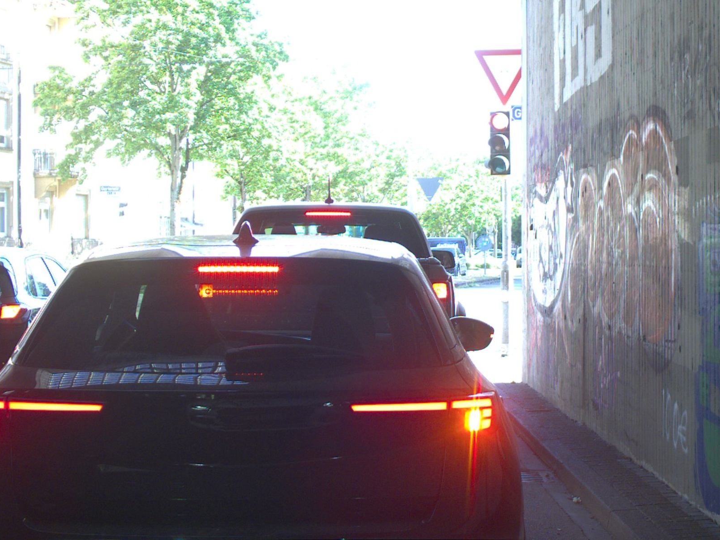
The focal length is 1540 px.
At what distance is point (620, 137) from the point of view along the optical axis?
1081cm

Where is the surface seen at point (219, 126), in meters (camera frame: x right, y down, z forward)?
(-5.48, -5.58, 60.27)

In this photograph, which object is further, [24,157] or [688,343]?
[24,157]

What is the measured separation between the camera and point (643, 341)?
32.9ft

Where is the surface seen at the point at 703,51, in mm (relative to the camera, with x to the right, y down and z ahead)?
(1838, -1158, 8215)

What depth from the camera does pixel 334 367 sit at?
14.3 ft

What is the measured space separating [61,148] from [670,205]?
57.1 meters

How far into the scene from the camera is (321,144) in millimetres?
76264

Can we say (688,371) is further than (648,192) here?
No

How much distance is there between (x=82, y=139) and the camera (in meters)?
65.2

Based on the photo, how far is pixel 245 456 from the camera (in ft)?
13.9

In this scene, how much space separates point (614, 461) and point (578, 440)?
1073mm

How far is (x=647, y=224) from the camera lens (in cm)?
984

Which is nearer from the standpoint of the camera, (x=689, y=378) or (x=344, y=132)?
(x=689, y=378)

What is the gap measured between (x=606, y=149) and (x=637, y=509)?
371 centimetres

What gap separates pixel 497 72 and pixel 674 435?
10.8m

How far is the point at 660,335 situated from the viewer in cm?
937

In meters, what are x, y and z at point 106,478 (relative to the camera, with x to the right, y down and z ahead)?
(-0.71, 0.58, 4.33)

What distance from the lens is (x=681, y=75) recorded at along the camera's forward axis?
8.85 m

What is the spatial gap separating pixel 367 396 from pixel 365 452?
0.22m

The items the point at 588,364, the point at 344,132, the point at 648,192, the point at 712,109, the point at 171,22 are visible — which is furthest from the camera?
the point at 344,132

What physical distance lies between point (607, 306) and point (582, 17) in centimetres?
261

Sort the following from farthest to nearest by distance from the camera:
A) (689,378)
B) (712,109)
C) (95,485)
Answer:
1. (689,378)
2. (712,109)
3. (95,485)
